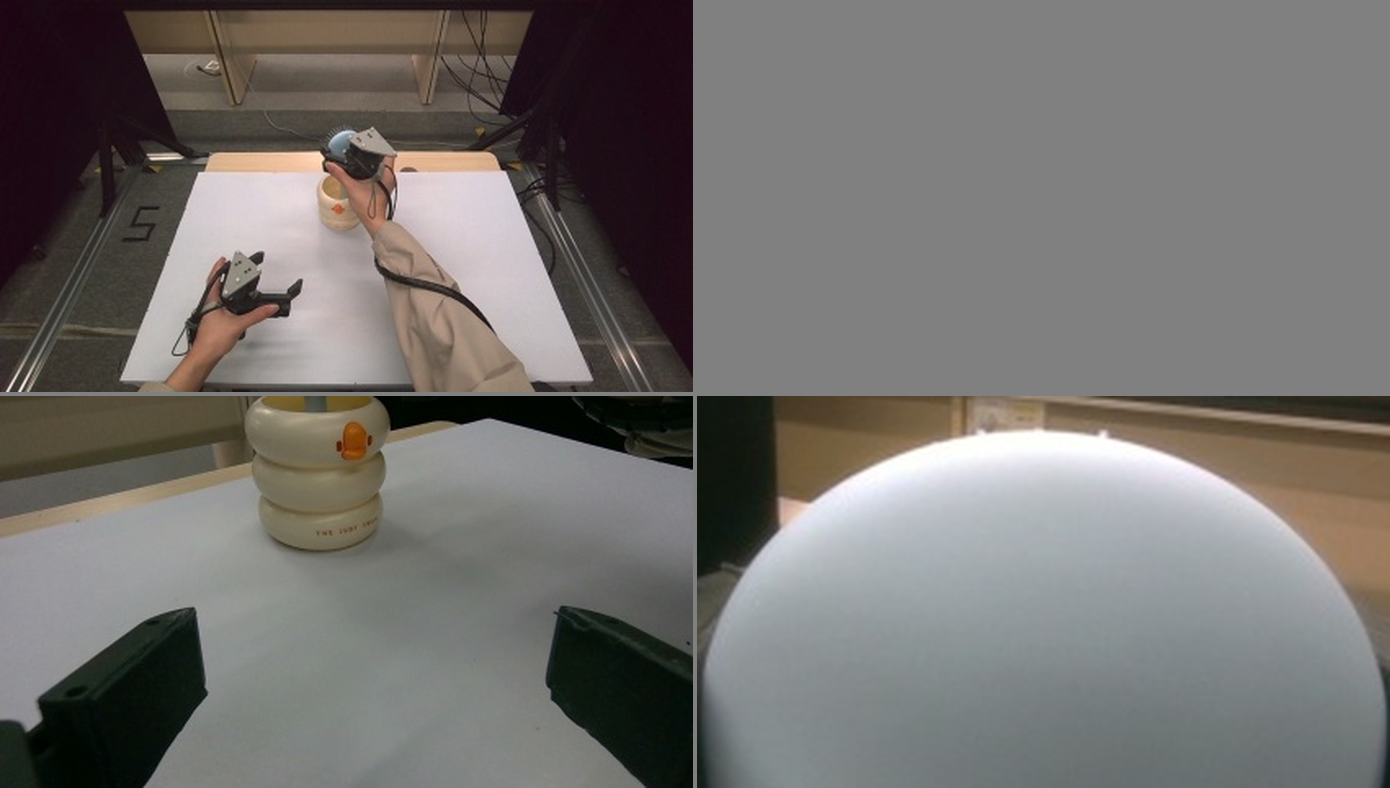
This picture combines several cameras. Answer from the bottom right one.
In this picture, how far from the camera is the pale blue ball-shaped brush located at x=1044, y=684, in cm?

6.6 centimetres, roughly.

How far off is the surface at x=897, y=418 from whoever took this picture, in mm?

About 1669 millimetres.

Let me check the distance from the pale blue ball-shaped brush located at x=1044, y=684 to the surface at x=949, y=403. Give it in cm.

Straight line: 163.0 centimetres.

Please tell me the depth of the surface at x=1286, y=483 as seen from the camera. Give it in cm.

Close to 145.4 centimetres.

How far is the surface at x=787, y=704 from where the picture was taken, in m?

Roughly 0.067 metres.

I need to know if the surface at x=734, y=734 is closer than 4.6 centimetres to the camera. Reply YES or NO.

NO.

